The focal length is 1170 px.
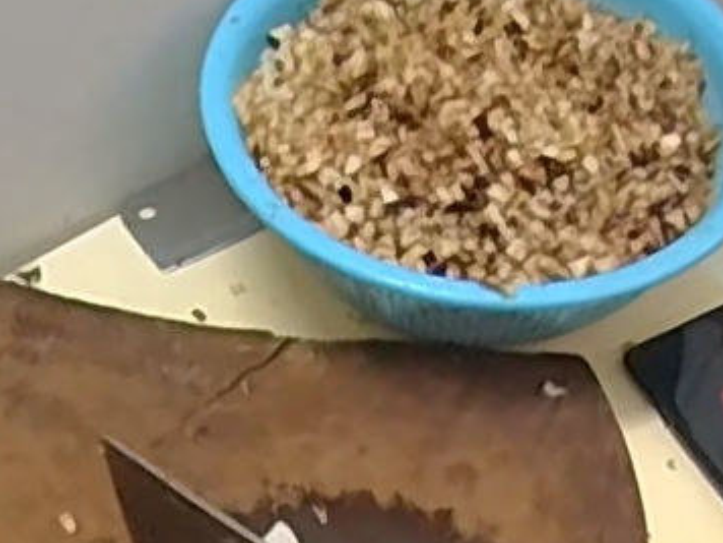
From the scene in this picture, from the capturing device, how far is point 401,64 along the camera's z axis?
20.99 inches

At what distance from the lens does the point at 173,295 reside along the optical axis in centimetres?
60.3

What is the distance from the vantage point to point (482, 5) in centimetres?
56.2

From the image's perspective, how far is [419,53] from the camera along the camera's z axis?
1.756 ft

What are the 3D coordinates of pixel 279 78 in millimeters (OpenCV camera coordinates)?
(-38, -90, 562)

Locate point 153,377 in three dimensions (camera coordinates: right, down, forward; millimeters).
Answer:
(-92, 47, 525)

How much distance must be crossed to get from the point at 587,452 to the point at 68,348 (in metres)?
0.236

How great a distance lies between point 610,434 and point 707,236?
3.81 inches

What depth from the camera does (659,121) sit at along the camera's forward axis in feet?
1.783

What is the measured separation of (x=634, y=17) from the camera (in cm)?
60.8

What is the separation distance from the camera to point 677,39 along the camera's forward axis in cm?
59.8

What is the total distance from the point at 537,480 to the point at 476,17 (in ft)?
0.719

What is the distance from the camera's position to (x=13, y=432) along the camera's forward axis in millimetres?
507

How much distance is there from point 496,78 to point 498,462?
171mm

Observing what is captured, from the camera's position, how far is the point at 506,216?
50.6cm

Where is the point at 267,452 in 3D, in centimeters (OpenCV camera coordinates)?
(-4.0, 7.8, 50.4)

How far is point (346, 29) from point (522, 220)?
0.453 feet
